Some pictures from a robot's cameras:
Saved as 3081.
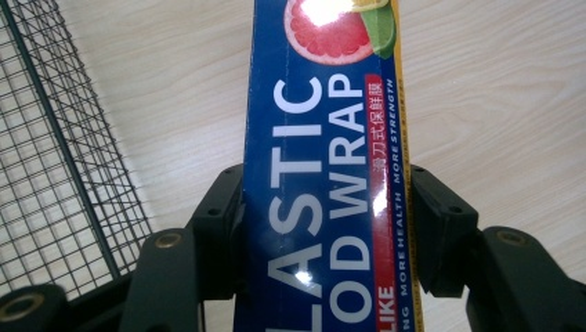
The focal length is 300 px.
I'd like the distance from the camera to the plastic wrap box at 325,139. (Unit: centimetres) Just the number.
8.7
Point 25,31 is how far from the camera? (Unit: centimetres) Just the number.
23.2
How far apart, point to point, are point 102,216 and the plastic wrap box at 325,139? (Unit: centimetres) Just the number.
21.5
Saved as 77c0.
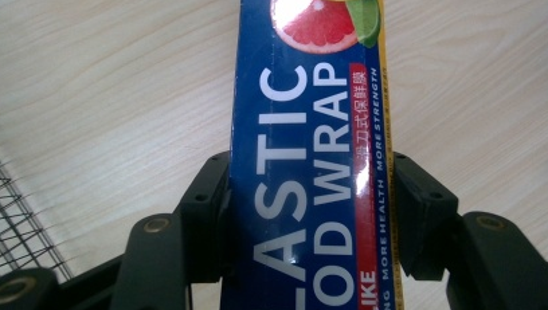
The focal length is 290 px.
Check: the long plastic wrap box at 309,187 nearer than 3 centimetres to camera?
no
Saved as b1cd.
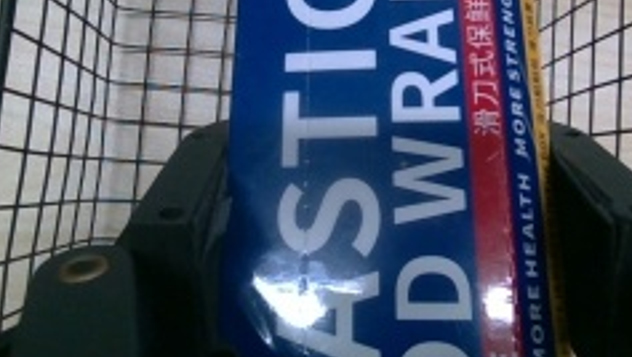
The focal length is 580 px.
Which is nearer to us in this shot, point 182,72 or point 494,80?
point 494,80
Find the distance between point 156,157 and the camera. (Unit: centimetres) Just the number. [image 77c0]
20.9
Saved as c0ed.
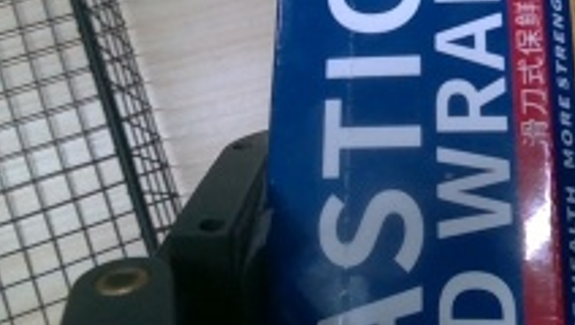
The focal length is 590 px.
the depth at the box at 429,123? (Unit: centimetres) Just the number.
8.4
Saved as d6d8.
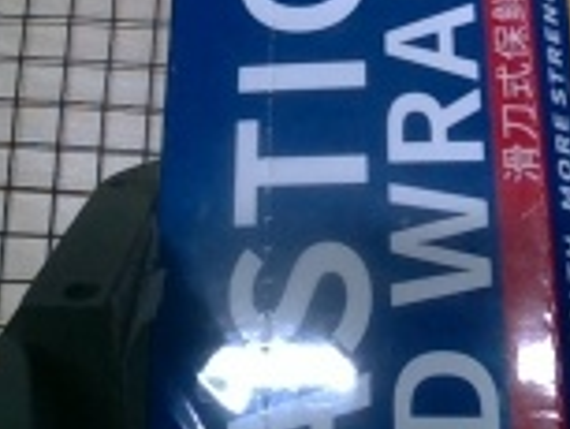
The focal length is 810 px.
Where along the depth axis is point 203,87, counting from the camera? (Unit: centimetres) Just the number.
9.0
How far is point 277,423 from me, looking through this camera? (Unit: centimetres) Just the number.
8.2
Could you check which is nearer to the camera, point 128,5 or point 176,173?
point 176,173
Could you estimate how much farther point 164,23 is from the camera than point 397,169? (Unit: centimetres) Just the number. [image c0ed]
18.3
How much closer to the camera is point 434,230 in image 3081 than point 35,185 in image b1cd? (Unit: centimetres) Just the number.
12.3
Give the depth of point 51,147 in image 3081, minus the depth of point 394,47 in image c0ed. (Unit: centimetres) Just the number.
14.0
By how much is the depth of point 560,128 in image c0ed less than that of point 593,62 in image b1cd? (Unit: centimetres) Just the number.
12.3
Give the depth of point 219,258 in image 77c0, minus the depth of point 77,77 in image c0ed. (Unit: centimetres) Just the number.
-19.0
